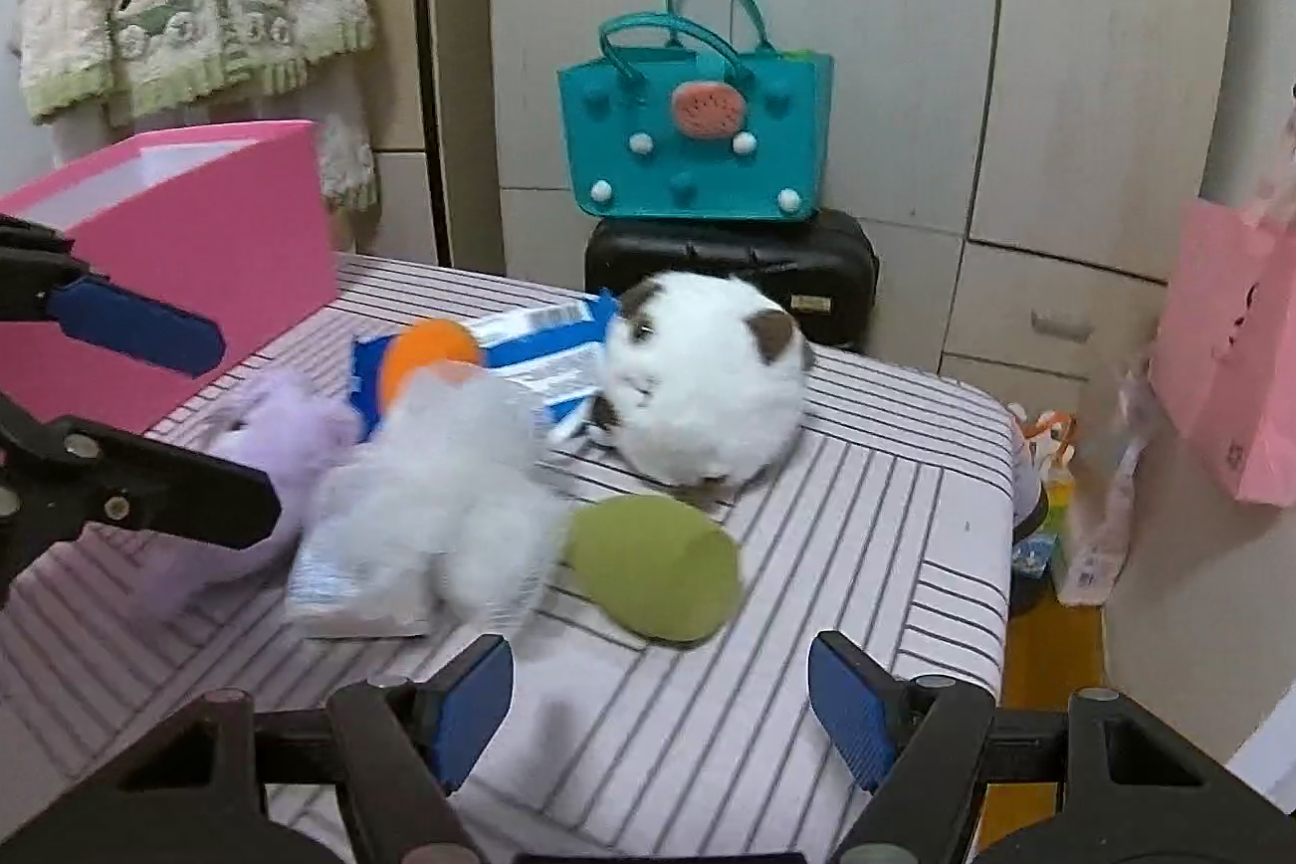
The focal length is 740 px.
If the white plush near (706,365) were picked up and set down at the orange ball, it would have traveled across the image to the left.
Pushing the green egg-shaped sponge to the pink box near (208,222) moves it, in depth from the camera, farther
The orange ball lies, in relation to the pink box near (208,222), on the right side of it in the image.
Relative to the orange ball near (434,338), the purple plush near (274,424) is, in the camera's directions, 0.035 m left, 0.035 m down and 0.055 m back.
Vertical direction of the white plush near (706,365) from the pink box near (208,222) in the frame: down
